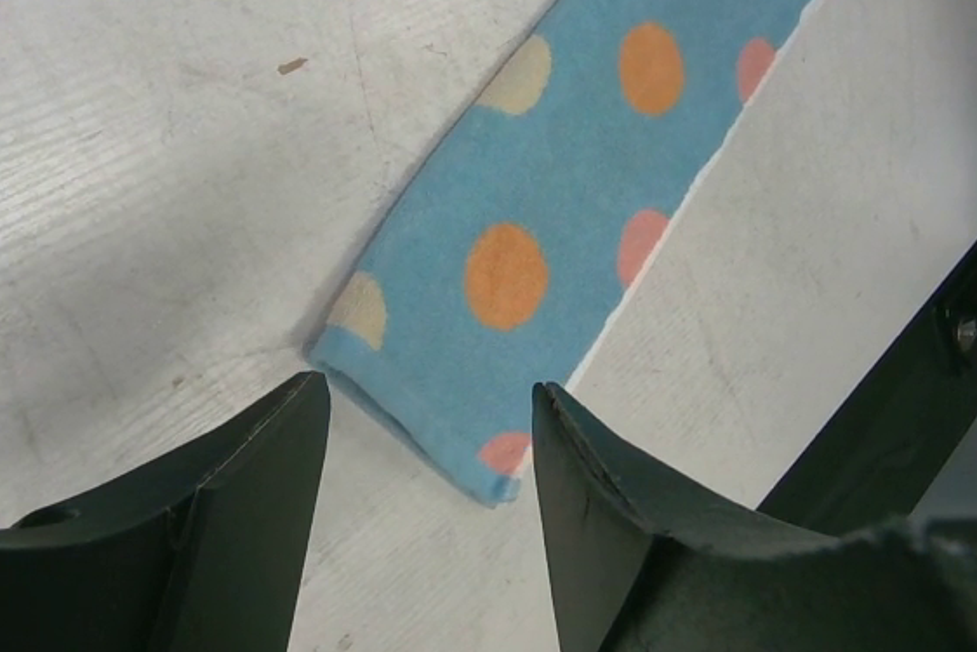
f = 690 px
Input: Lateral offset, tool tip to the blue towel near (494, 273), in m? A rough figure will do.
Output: right: 0.02
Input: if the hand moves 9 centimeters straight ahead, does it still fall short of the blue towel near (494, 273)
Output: yes
